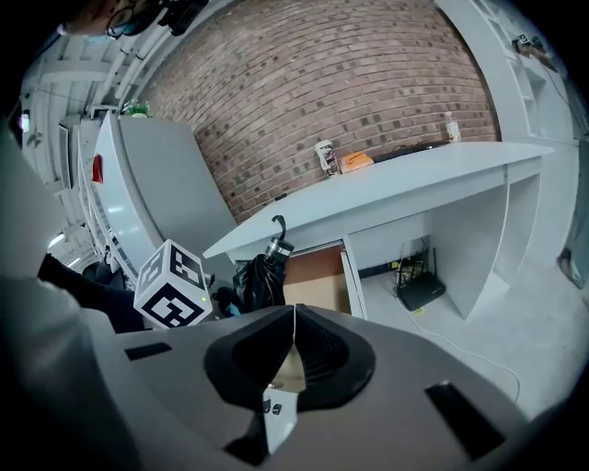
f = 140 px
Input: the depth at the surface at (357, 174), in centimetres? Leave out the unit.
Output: 47
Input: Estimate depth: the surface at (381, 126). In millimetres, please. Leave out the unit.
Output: 559
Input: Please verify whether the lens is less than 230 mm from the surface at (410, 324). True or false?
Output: false
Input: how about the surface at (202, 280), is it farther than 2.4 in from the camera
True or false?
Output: true
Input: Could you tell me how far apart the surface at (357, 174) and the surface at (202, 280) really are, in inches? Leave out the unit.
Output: 22
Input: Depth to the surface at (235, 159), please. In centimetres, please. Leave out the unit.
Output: 78
